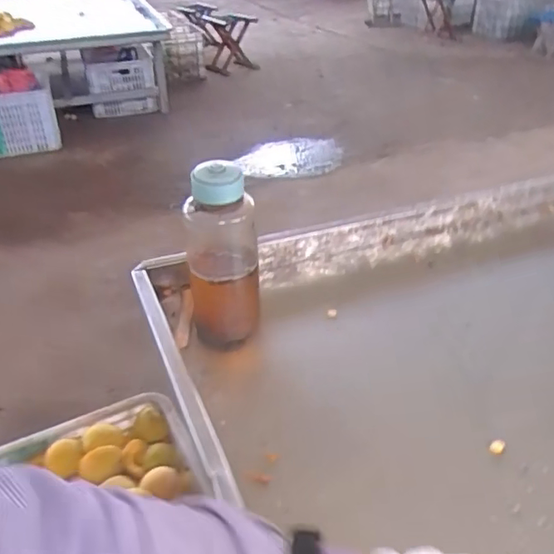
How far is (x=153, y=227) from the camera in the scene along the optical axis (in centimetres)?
185.9

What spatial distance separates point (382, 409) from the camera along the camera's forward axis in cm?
66.2

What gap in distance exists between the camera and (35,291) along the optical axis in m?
1.67

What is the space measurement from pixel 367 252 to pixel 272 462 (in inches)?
19.20

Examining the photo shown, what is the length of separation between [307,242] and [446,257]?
0.789 feet

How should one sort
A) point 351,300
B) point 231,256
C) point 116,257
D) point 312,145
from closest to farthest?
point 231,256
point 351,300
point 116,257
point 312,145

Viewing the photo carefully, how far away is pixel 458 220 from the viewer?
1008mm

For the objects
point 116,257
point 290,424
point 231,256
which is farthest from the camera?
point 116,257

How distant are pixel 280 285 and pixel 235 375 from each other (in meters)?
0.23

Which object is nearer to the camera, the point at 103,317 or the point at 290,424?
the point at 290,424

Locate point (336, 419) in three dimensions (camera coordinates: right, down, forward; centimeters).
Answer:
(7.2, 17.3, 65.1)

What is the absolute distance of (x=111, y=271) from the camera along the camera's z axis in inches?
64.67

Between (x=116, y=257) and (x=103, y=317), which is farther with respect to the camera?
(x=116, y=257)

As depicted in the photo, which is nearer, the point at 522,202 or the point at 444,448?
the point at 444,448

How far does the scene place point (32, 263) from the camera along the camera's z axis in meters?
1.80

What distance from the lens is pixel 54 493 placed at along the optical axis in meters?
0.28

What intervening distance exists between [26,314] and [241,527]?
148.0 cm

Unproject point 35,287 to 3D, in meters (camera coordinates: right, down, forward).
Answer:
(-0.764, 0.034, 1.689)

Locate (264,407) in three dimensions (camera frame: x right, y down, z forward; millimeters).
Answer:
(-15, 161, 662)

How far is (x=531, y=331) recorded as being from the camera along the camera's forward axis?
737 mm

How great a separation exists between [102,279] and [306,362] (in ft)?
3.48

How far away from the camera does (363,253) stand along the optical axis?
0.97 meters

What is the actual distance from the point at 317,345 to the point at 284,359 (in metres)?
0.05
